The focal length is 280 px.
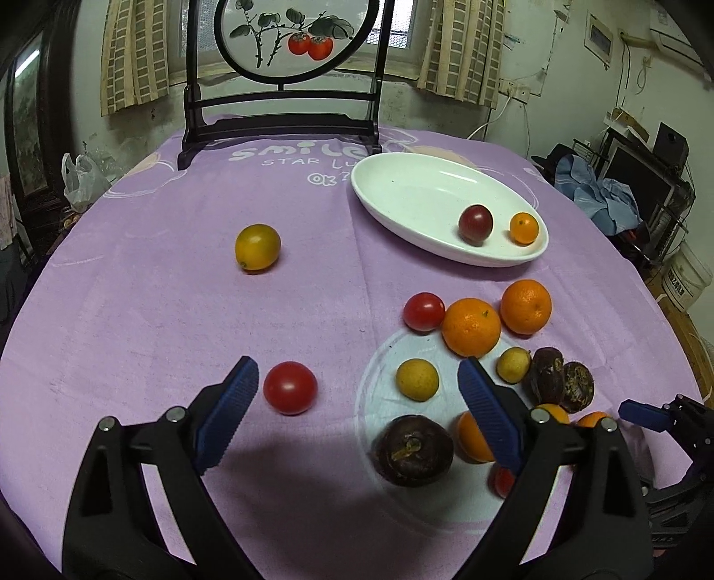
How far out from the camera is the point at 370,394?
160 mm

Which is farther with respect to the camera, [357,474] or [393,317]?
[393,317]

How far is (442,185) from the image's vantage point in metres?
0.375

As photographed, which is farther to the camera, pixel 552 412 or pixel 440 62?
pixel 440 62

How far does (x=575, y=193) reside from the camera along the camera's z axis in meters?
0.805

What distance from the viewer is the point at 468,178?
38.3 centimetres

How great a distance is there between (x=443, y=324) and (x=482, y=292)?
0.077 metres

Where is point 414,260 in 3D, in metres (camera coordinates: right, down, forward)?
(0.054, -0.022, 0.252)

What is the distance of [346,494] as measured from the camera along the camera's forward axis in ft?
0.372

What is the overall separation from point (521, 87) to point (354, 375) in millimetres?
1409

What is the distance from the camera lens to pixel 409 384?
150mm

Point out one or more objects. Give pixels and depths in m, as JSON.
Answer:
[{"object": "white oval dish", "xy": [402, 196], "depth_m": 0.336}, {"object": "small orange fruit", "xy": [525, 228], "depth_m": 0.272}, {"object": "dark wooden screen stand", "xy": [281, 130], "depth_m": 0.430}, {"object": "yellow-orange fruit", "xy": [258, 248], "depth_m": 0.206}, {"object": "purple cloth", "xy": [156, 312], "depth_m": 0.174}, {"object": "dark red tomato", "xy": [475, 223], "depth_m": 0.257}]

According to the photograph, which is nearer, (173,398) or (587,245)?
(173,398)

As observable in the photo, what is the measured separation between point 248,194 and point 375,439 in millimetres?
293

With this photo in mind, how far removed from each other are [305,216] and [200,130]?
0.340 metres

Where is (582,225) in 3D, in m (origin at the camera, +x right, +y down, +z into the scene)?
(0.420, -0.107, 0.374)

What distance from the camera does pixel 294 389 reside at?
0.439 ft

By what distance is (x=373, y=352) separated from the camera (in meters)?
0.182
